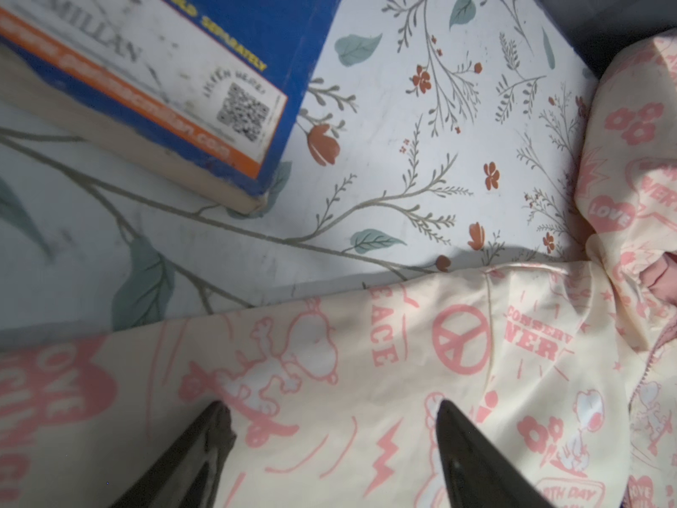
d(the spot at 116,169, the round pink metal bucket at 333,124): No round pink metal bucket visible
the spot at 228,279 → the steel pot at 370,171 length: Not in this picture
blue book (x, y): 142,89
the spot at 356,462 depth value: 11.4 centimetres
the spot at 64,272 camera range: 7.9 centimetres
